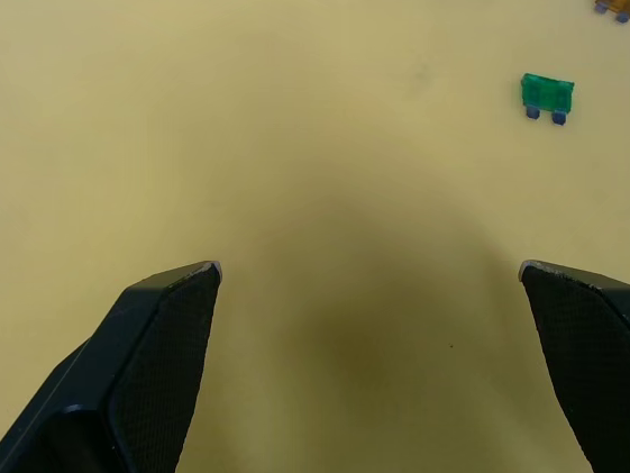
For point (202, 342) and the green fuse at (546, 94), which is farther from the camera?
the green fuse at (546, 94)

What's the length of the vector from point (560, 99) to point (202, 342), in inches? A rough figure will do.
roughly 6 inches

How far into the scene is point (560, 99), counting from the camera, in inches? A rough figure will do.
roughly 6 inches

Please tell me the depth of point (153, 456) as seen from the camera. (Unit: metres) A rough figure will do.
roughly 0.07 metres

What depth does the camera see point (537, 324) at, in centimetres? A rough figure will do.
roughly 10 centimetres

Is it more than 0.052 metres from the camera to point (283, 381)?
yes

